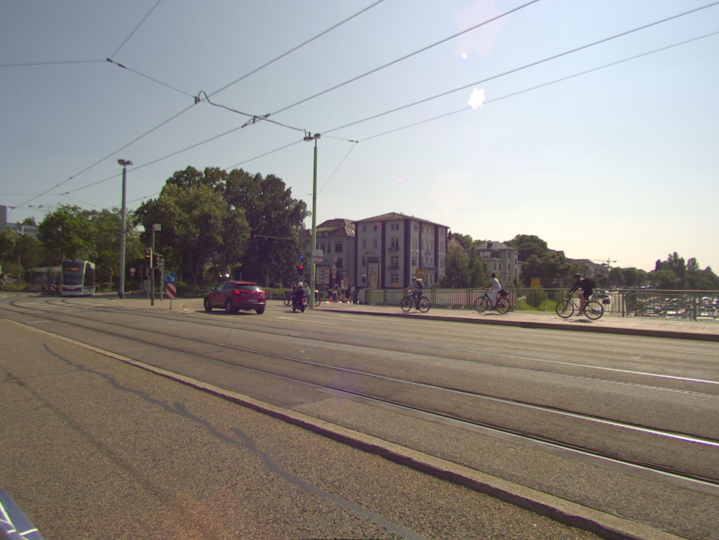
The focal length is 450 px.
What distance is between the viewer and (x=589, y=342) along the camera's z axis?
1133 centimetres

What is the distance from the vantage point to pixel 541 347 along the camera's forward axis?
1036 cm

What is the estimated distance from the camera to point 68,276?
44139mm

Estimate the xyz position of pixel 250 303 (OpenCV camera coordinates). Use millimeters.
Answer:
(-4928, 1484, 20111)

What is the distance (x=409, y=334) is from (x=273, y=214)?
61.9 m

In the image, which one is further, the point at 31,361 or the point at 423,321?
the point at 423,321

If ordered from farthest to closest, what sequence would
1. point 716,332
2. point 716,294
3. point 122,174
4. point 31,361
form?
point 122,174 > point 716,294 > point 716,332 > point 31,361

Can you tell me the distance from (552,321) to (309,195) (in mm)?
17174

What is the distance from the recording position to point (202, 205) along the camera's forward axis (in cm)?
5804

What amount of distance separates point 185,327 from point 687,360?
12295mm

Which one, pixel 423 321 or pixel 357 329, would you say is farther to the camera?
pixel 423 321

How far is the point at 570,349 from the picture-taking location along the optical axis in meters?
9.93

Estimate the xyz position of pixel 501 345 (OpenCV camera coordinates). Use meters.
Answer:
(3.02, 1.56, 9.62)

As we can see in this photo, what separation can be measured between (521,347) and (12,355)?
416 inches

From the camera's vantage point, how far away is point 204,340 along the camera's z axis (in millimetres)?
10446

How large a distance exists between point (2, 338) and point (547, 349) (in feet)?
41.4

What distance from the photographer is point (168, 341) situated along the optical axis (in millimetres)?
10206

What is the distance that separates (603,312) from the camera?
1672cm

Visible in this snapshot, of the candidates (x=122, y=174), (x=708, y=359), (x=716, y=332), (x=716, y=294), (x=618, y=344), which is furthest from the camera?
(x=122, y=174)

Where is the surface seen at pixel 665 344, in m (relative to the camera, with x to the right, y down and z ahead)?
(7.56, 1.80, 11.33)

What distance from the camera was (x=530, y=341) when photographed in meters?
11.2

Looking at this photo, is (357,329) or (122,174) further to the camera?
(122,174)

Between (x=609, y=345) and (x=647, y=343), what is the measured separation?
149 centimetres
